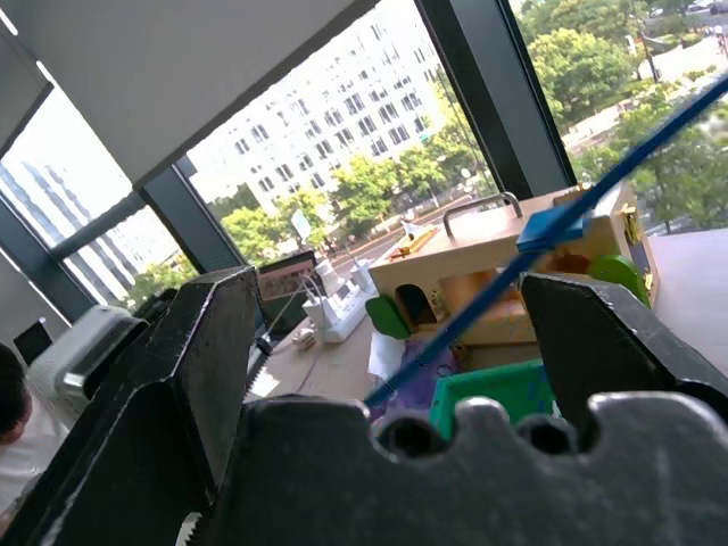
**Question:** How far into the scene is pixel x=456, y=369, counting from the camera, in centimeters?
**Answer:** 55.8 cm

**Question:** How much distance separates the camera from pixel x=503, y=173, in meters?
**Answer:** 0.950 m

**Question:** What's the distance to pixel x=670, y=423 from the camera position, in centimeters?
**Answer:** 4.8 cm

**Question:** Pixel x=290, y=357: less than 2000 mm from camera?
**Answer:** Yep

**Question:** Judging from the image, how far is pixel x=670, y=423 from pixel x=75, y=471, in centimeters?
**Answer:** 6.8 cm

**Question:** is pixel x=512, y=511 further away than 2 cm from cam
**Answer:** Yep

